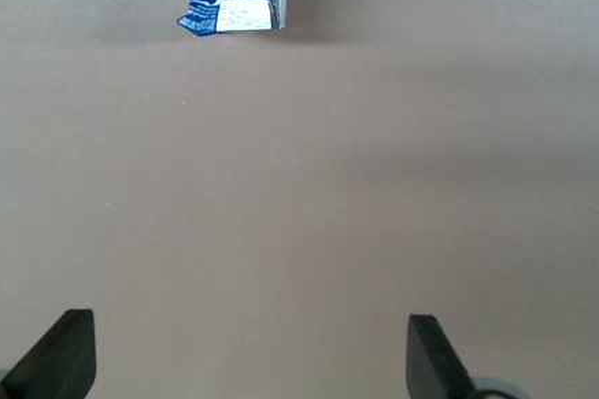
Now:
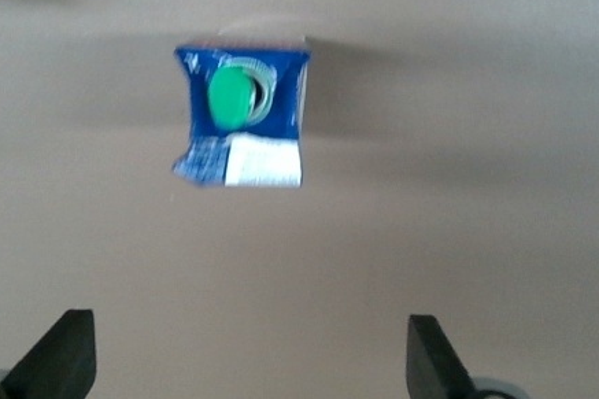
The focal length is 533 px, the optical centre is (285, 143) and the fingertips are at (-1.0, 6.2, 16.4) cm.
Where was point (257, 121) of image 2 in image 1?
out of view
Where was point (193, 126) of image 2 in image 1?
out of view
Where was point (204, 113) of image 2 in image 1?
out of view
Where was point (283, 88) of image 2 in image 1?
out of view
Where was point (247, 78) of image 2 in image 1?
out of view
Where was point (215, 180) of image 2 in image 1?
[209, 30]
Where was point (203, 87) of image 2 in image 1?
out of view
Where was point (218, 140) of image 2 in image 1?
[210, 1]
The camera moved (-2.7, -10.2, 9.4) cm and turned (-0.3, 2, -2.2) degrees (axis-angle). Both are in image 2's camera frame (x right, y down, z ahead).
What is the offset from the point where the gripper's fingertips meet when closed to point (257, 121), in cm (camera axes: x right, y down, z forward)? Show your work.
Same point in image 1: out of view, so can't triangulate
Estimated depth ≈ 27.4 cm
Right of the camera = (x - centre x) × depth / focal length = (257 - 285) × 27.4 / 533 = -1.4 cm
Down from the camera = (y - centre y) × depth / focal length = (121 - 143) × 27.4 / 533 = -1.1 cm
From the fingertips = (right, down, depth) - fingertips = (-1.4, -1.1, 27.4) - (-1.0, 6.2, 16.4) = (-0.4, -7.3, 11.0) cm
Between the fingers? no
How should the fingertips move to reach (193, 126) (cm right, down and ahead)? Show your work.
Same point in image 1: out of view, so can't triangulate
Estimated depth ≈ 27.5 cm
Right of the camera = (x - centre x) × depth / focal length = (193 - 285) × 27.5 / 533 = -4.7 cm
Down from the camera = (y - centre y) × depth / focal length = (126 - 143) × 27.5 / 533 = -0.9 cm
From the fingertips = (right, down, depth) - fingertips = (-4.7, -0.9, 27.5) - (-1.0, 6.2, 16.4) = (-3.7, -7.1, 11.1) cm
Between the fingers? no
